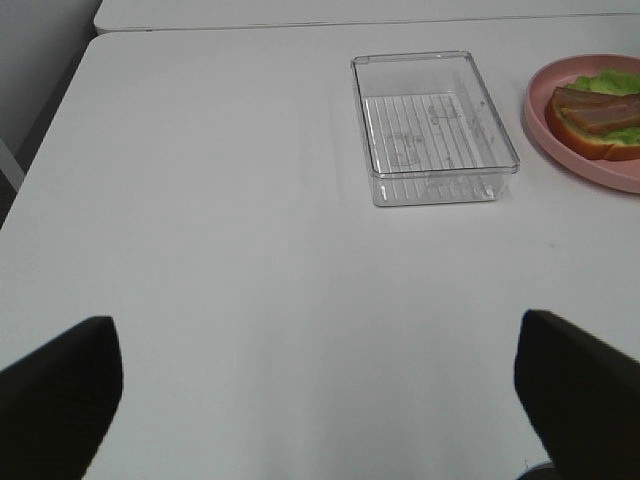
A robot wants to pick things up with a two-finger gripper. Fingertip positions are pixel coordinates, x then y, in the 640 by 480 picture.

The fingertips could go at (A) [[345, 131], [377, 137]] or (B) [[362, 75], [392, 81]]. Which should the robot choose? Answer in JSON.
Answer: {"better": "A", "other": "finger_hits_object"}

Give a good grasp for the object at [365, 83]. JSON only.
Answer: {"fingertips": [[461, 140], [522, 155]]}

